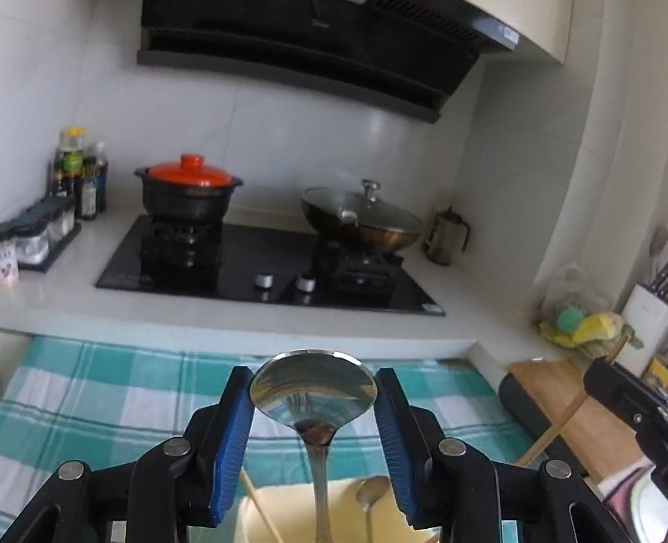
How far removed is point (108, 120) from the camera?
0.836m

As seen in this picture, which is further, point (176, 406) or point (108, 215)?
point (108, 215)

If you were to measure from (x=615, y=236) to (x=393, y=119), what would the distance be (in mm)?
764

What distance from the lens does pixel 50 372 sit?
1.380 ft

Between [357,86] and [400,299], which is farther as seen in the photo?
[357,86]

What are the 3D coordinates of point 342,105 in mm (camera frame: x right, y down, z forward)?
(30, -503, 1028)

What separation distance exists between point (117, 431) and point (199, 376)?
168mm

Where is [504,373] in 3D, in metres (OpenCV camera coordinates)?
(0.346, 0.202, 0.661)

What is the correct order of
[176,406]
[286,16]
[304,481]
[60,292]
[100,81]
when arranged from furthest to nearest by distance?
[100,81] > [286,16] > [60,292] > [176,406] > [304,481]

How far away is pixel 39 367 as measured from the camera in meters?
0.419

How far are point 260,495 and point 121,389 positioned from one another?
1.040 ft

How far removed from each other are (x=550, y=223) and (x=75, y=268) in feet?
3.652

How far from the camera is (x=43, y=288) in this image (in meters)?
0.511

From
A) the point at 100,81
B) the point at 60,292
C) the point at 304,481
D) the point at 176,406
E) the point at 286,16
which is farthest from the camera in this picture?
the point at 100,81

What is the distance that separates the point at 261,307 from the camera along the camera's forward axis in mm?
666

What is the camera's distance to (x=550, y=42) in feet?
2.314

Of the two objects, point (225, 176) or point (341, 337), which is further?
point (225, 176)

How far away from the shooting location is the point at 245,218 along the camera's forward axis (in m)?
1.074

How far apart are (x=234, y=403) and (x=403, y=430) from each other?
0.046 meters

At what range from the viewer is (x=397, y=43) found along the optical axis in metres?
0.818

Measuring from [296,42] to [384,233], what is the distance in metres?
0.535

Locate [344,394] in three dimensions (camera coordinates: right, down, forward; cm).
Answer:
(0.3, 3.6, 10.3)

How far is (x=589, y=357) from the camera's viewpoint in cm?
77.4
